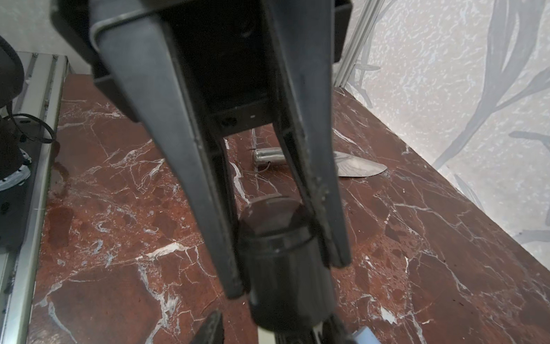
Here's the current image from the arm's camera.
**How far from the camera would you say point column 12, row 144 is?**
25 centimetres

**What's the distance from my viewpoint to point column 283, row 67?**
7 centimetres

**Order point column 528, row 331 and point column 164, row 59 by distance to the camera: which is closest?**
point column 164, row 59

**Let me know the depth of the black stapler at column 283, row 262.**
6 centimetres

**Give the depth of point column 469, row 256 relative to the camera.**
39 centimetres

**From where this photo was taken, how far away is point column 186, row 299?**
23 centimetres

